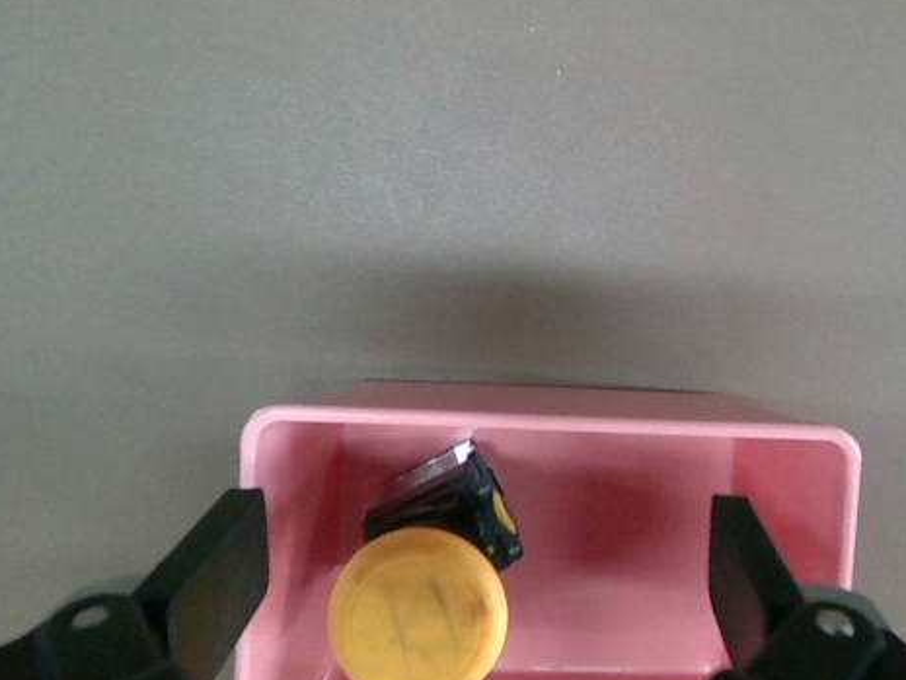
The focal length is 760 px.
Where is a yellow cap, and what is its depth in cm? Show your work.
Pixel: (415, 614)
Endpoints: (330, 615), (507, 615)
Apparent size = 507 - 330 = 177 px
Actual size ~ 3.8 cm
Distance from the camera = focal length * actual size / apparent size = 760 * 3.8 / 177 = 16.3 cm
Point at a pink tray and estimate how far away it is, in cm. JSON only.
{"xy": [610, 474], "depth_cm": 24.4}
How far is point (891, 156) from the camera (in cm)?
25.0
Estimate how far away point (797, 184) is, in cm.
24.8
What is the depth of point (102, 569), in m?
0.235
